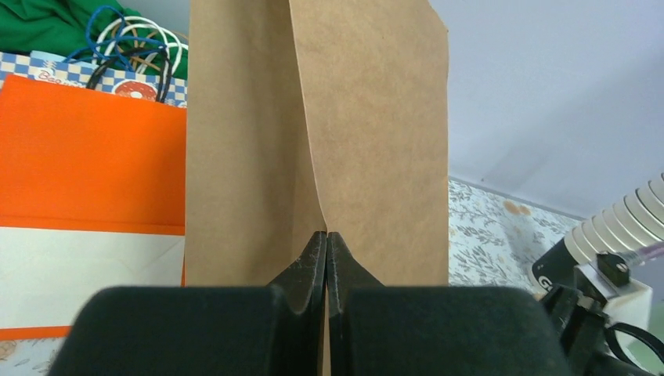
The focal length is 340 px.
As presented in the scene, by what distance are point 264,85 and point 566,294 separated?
24.5 cm

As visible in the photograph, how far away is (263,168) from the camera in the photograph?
0.15 m

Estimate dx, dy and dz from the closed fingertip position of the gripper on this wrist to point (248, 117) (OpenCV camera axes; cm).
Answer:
(-3.6, -5.2, 0.3)

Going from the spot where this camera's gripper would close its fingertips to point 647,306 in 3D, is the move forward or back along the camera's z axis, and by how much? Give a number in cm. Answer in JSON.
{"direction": "forward", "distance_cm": 9.9}

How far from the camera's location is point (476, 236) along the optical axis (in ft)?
2.01

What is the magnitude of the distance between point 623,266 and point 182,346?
12.92 inches

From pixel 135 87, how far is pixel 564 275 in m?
0.68

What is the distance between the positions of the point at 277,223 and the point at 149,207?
0.28m

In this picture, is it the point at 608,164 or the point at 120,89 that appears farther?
the point at 608,164

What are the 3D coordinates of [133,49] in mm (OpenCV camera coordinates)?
(-264, -187, 439)

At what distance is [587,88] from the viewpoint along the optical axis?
58.8cm

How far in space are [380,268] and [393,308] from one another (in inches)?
5.66

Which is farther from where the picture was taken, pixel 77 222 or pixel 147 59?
pixel 147 59

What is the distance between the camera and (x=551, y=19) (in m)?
0.51

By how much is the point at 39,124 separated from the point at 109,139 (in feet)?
0.21

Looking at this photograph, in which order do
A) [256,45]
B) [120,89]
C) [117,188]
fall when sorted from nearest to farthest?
[256,45], [117,188], [120,89]

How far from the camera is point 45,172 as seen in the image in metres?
0.34

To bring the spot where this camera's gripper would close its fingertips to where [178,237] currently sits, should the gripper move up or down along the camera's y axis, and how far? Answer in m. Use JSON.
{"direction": "down", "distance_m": 0.031}

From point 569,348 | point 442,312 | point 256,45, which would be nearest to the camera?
point 442,312

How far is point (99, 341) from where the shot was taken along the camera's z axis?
3.0 cm

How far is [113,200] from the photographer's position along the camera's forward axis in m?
0.35

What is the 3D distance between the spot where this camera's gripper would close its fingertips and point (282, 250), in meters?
0.02

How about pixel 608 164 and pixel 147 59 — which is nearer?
pixel 147 59

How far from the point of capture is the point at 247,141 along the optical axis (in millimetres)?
152

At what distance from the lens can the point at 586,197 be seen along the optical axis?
791 mm

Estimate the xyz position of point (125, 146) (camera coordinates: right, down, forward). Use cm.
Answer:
(-23.7, -5.1, 38.0)

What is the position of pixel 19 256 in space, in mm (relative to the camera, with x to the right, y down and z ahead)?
(-289, 60, 307)
